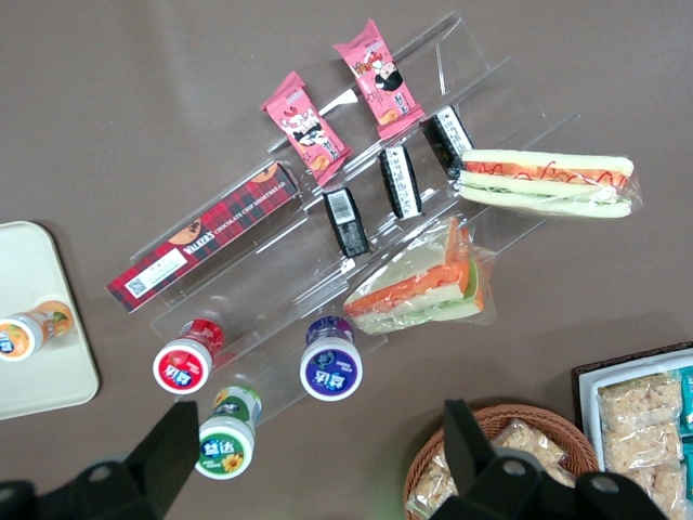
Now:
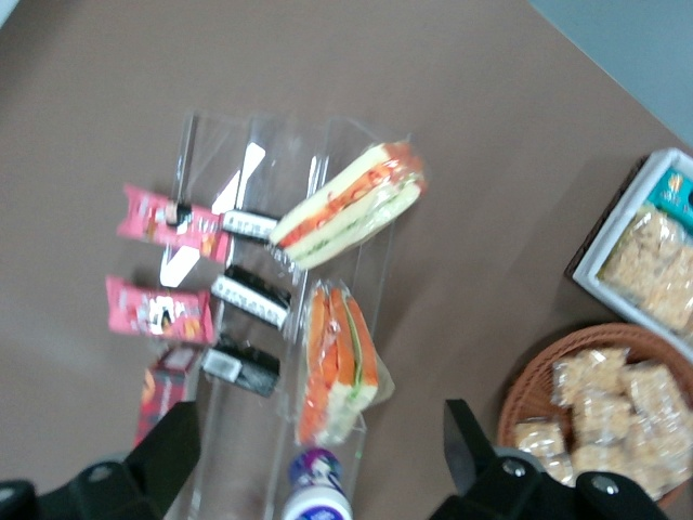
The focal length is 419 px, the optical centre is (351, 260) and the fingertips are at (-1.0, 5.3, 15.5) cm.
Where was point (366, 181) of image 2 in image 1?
[596, 176]
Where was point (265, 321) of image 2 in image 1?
[396, 205]
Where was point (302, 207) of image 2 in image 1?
[516, 153]
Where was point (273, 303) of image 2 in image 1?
[414, 198]
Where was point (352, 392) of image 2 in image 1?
[456, 301]
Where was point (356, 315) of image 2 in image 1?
[474, 258]
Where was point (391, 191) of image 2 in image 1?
[609, 197]
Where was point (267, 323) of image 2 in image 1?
[395, 208]
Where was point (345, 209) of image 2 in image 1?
[553, 182]
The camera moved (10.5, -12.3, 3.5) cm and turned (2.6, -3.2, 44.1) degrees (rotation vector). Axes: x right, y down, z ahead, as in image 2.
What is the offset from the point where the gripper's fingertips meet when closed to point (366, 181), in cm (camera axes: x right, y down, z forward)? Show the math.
Match in image 1: (596, 176)
Lens distortion: small
Corrected for the turn = (596, 176) rotated by (-2.6, 3.2, -44.1) degrees = (498, 35)
Parallax in y = 35 - 181 = -146 px
Pixels from centre = 35 - 260 = -225 px
Depth = (focal length · move down - pixels from centre · move ahead) / parallax = (419 · (-12.3) - (-225) · 3.5) / (-146) = (-5153.7 - (-787.5)) / (-146) = -4366.2 / (-146) = 29.9 cm
Right of the camera = (x - centre x) · depth / focal length = (366 - 351) · 29.9 / 419 = 1.1 cm
Down from the camera = (y - centre y) · depth / focal length = (181 - 260) · 29.9 / 419 = -5.6 cm
Offset = (right, down, depth) - fingertips = (1.1, -5.6, 29.9) - (-1.0, 5.3, 15.5) = (2.1, -10.9, 14.4) cm
If I closed now, would that point be between the fingertips? no
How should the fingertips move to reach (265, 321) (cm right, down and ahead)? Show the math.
Match in image 1: (396, 205)
Lens distortion: small
Corrected for the turn = (396, 205) rotated by (-2.6, 3.2, -44.1) degrees = (373, 198)
Parallax in y = 198 - 321 = -123 px
Pixels from centre = 198 - 260 = -62 px
Depth = (focal length · move down - pixels from centre · move ahead) / parallax = (419 · (-12.3) - (-62) · 3.5) / (-123) = (-5153.7 - (-217)) / (-123) = -4936.7 / (-123) = 40.1 cm
Right of the camera = (x - centre x) · depth / focal length = (265 - 351) · 40.1 / 419 = -8.2 cm
Down from the camera = (y - centre y) · depth / focal length = (321 - 260) · 40.1 / 419 = 5.8 cm
Offset = (right, down, depth) - fingertips = (-8.2, 5.8, 40.1) - (-1.0, 5.3, 15.5) = (-7.2, 0.5, 24.6) cm
If I closed now, would that point be between the fingertips? no
